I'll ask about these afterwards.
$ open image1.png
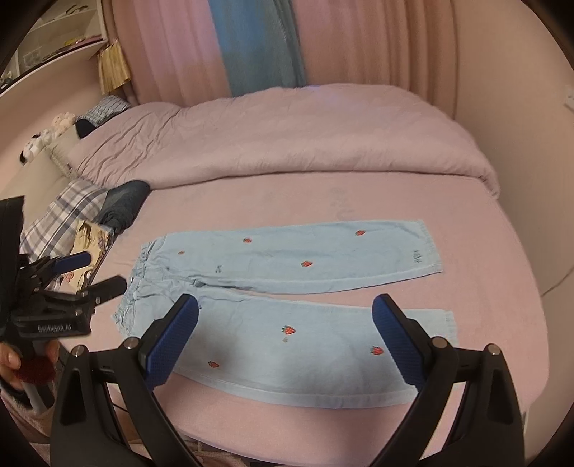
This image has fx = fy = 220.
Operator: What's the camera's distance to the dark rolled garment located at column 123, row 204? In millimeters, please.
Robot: 617 millimeters
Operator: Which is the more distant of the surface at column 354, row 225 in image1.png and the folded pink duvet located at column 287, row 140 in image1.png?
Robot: The folded pink duvet located at column 287, row 140 in image1.png
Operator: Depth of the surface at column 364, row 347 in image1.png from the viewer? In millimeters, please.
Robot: 303 millimeters
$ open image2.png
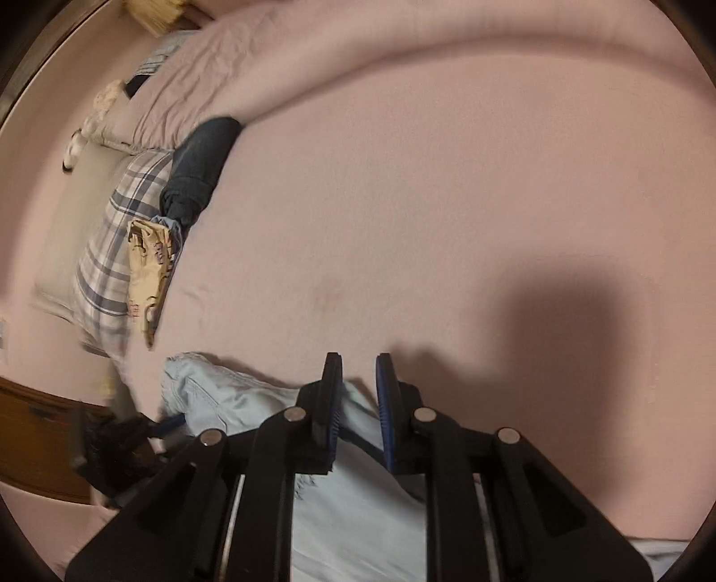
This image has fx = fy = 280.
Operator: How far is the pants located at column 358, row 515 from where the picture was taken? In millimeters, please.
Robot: 120 millimeters
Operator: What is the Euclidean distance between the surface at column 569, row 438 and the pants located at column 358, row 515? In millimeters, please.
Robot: 121 millimeters
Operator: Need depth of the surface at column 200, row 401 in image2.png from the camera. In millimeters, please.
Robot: 202 millimeters
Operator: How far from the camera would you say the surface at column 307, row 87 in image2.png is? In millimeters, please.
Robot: 323 millimeters
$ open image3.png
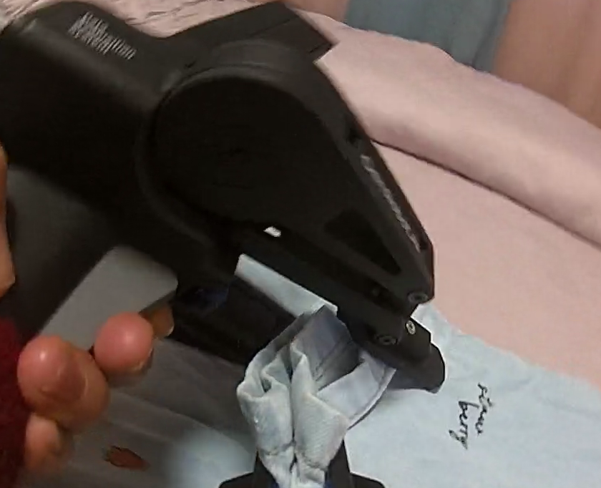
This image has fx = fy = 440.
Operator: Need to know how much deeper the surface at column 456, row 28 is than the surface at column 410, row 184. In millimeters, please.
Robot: 663 millimeters
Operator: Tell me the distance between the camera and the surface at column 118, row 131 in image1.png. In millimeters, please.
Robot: 857 millimeters
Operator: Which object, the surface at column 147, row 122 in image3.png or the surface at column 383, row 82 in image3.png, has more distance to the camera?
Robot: The surface at column 383, row 82 in image3.png
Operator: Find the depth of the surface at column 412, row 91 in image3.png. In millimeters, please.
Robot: 564 millimeters
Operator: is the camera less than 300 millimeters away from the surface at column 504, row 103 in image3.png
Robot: No
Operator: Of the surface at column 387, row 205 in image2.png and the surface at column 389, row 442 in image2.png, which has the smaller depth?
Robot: The surface at column 389, row 442 in image2.png
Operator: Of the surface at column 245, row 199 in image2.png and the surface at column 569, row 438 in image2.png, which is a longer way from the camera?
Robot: The surface at column 245, row 199 in image2.png
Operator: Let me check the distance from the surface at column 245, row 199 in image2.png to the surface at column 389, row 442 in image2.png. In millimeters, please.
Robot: 347 millimeters
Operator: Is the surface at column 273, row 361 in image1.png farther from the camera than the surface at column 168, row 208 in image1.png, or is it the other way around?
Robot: The surface at column 168, row 208 in image1.png
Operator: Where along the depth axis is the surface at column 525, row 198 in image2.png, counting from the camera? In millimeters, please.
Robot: 141 millimeters
